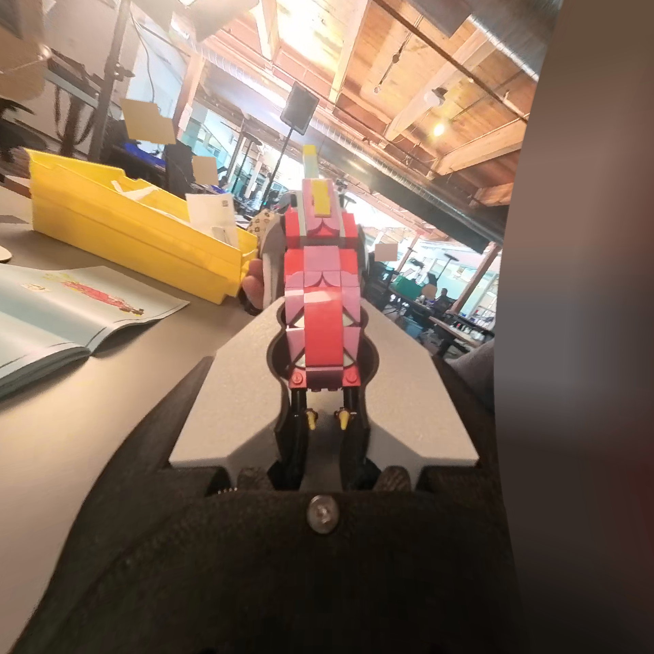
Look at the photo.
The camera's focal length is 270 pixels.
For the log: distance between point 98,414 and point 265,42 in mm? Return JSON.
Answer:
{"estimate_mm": 5927}
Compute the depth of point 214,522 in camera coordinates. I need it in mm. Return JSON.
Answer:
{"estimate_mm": 49}
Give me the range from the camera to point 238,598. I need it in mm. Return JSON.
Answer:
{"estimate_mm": 41}
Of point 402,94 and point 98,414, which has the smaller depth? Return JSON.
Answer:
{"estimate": "point 98,414"}
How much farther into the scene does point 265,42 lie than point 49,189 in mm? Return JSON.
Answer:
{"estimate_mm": 3774}
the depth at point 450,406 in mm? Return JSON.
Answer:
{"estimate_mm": 76}
